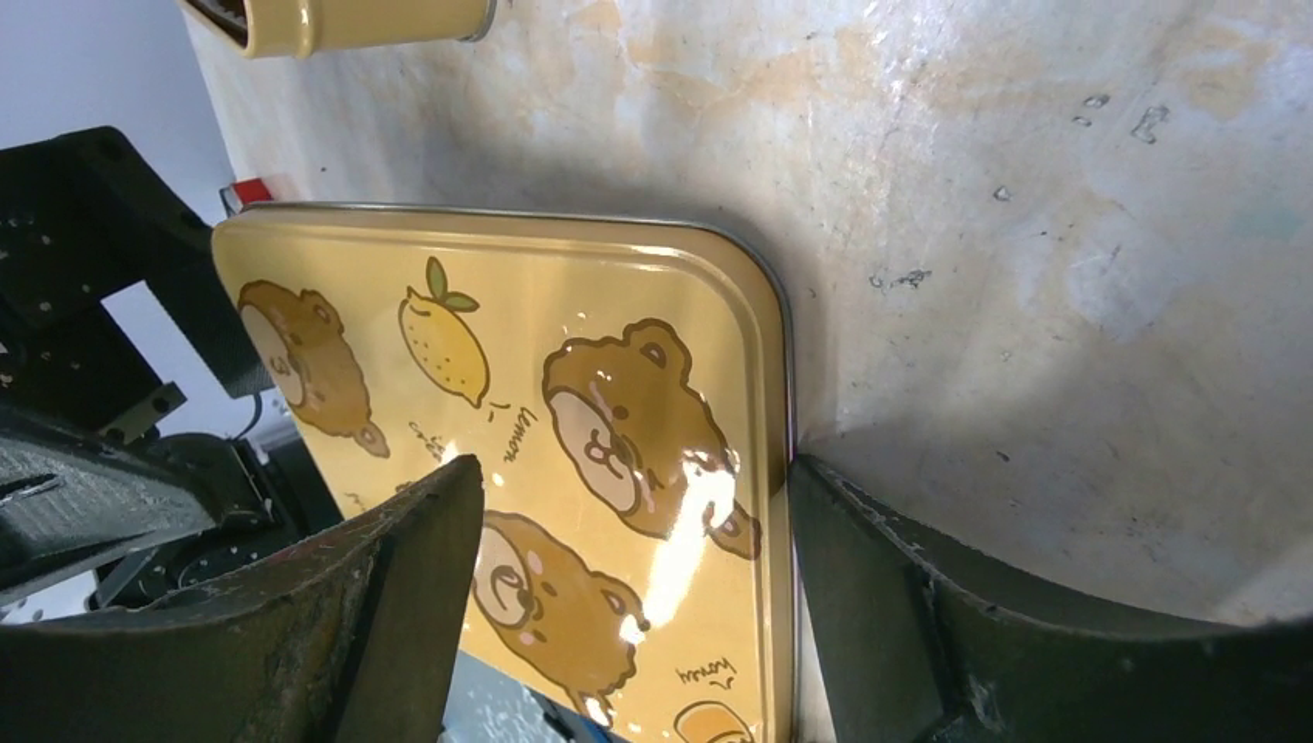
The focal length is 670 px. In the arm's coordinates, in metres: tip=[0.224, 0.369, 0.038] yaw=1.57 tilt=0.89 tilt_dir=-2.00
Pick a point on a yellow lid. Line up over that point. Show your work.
Yellow lid: pixel (618, 310)
Going straight down, the gripper lands at: (655, 459)
Gap right in the image: about -0.008 m
Gap up in the image: about 0.035 m
Image right, in the arm's axes = (cos(yaw), sin(yaw)) = (cos(1.57), sin(1.57)) = (0.001, 1.000)
Image up, in the arm's axes = (-sin(yaw), cos(yaw)) = (-1.000, 0.001)
Move = gap right * image right + gap up * image up = -0.008 * (0.001, 1.000) + 0.035 * (-1.000, 0.001) = (-0.035, -0.008) m
Goal = tip + move = (0.224, 0.369) + (-0.035, -0.008) = (0.189, 0.361) m
Length of the move = sqrt((-0.035)^2 + (-0.008)^2) = 0.036 m
Lined up before the move (within 0.02 m)? 0.036 >= 0.02, so no
